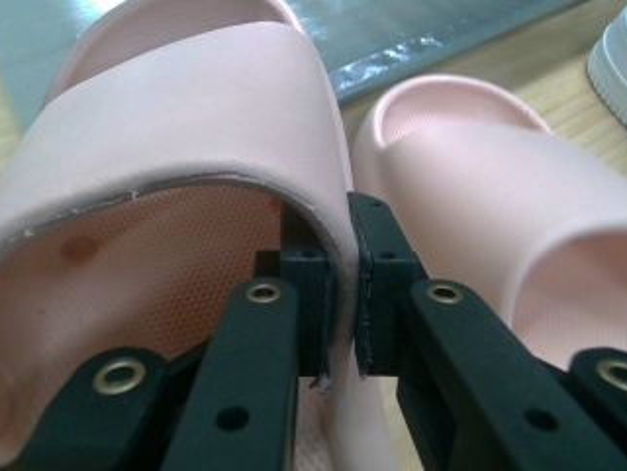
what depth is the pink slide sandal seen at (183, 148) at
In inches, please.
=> 3.4
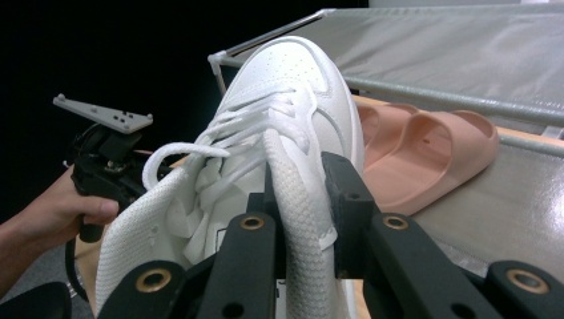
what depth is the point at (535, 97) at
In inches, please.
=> 7.7
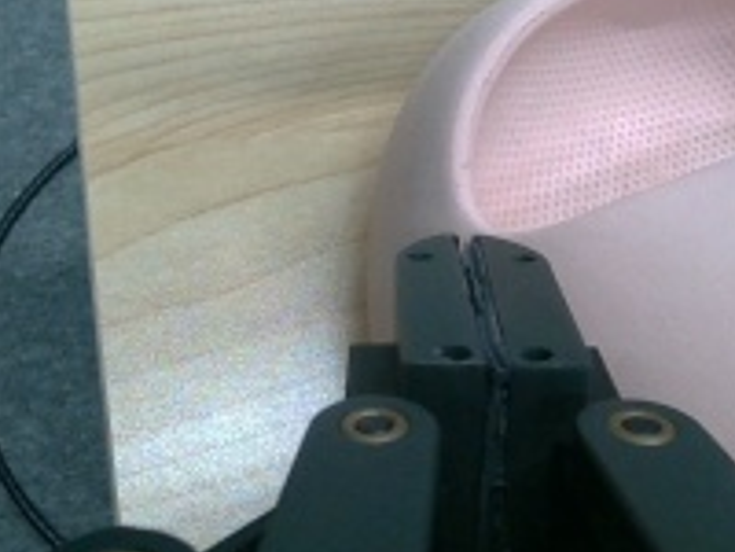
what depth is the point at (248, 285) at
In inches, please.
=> 5.9
